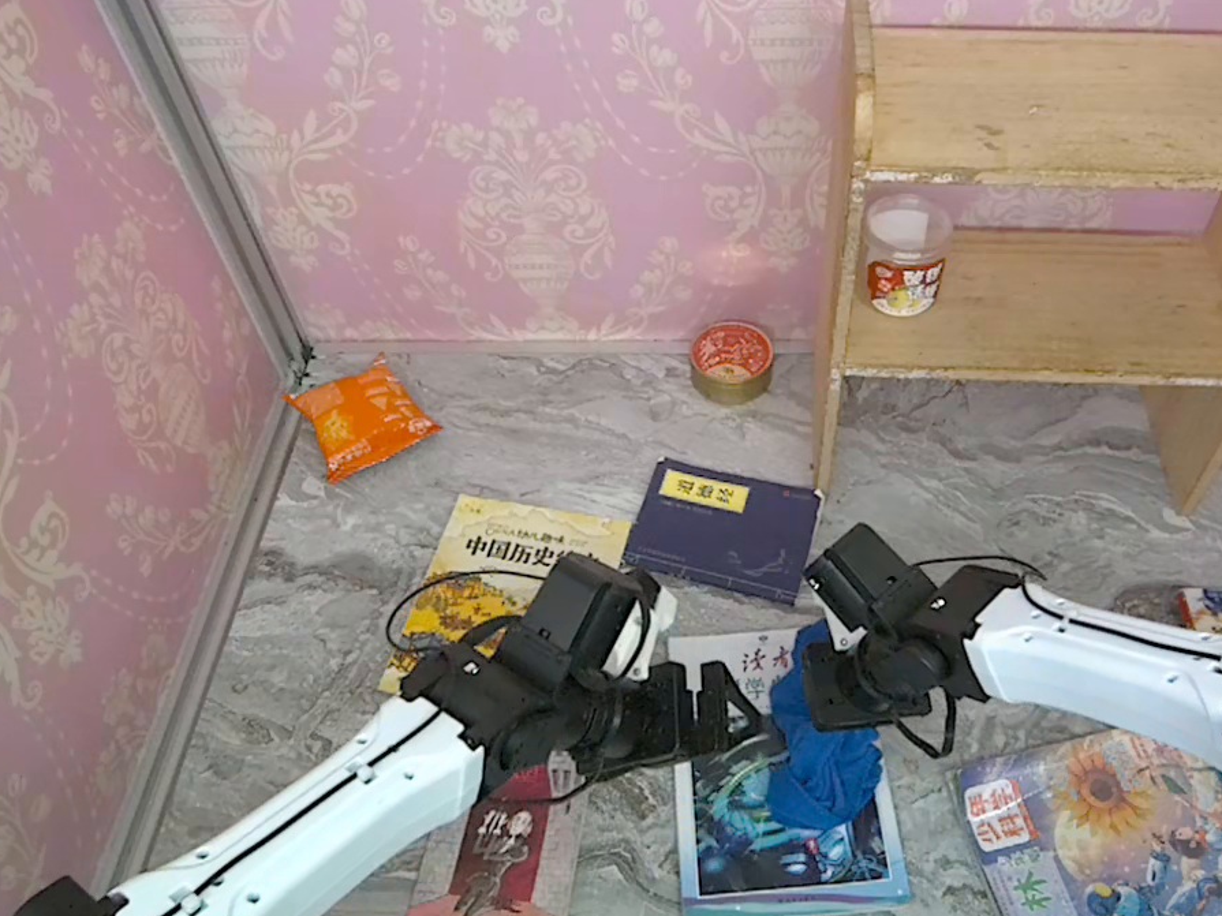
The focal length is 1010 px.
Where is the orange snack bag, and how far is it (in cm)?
(362, 419), 111.7 cm
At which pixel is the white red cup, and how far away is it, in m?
(908, 238), 0.945 m
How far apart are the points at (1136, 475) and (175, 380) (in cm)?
101.7
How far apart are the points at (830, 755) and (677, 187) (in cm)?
61.3
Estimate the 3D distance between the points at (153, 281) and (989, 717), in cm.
89.7
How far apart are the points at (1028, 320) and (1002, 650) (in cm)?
44.6
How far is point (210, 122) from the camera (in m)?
1.039
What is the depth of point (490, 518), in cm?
107.3
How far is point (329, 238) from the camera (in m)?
1.159
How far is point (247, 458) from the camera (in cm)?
118.8
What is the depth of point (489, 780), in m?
0.578
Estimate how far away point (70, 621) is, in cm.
85.3
